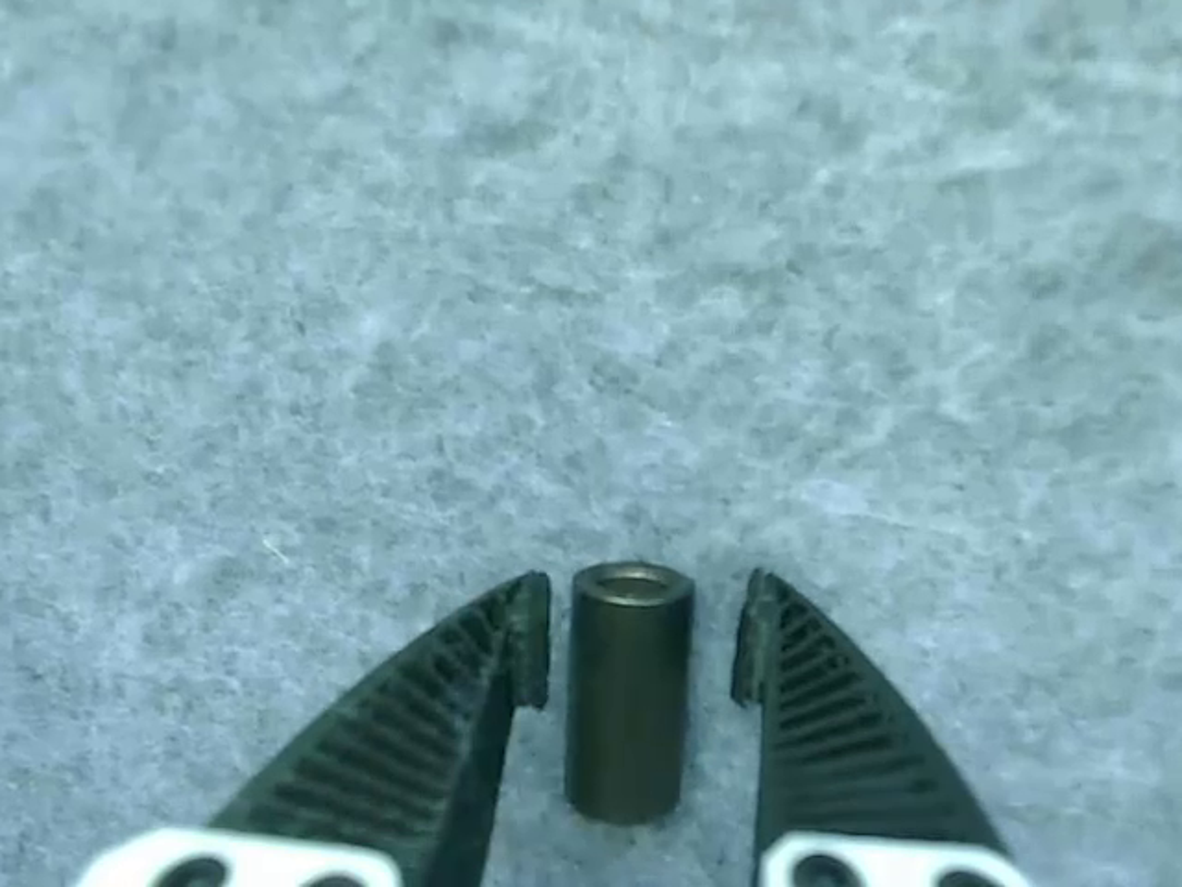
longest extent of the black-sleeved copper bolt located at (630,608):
4 centimeters
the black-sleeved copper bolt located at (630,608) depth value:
11 centimeters
